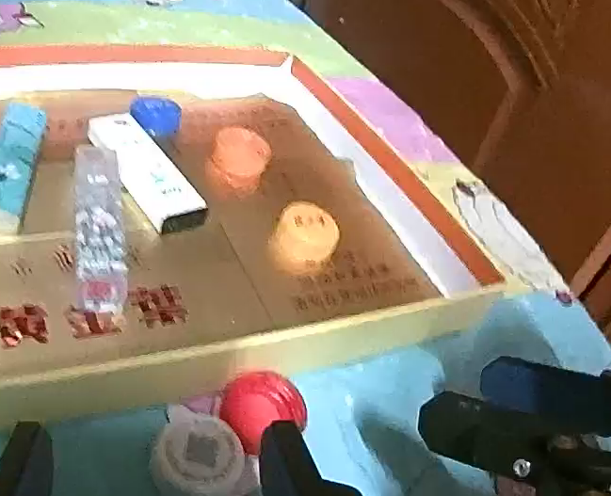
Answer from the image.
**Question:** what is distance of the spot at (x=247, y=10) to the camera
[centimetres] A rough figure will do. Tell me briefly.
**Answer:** 57 cm, roughly.

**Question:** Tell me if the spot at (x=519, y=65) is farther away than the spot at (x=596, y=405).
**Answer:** Yes

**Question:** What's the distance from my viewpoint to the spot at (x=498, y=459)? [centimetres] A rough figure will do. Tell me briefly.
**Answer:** 14 cm from the camera.

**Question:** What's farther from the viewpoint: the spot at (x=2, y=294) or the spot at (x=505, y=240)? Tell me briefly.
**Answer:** The spot at (x=505, y=240) is farther.

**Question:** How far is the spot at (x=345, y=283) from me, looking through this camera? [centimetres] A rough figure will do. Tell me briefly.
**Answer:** It's about 28 cm away.

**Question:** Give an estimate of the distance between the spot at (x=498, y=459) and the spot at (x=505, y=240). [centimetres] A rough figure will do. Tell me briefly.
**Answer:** I'd say 25 cm.

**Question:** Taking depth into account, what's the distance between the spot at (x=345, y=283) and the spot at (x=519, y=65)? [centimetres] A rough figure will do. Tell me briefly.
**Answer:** That's roughly 55 cm.

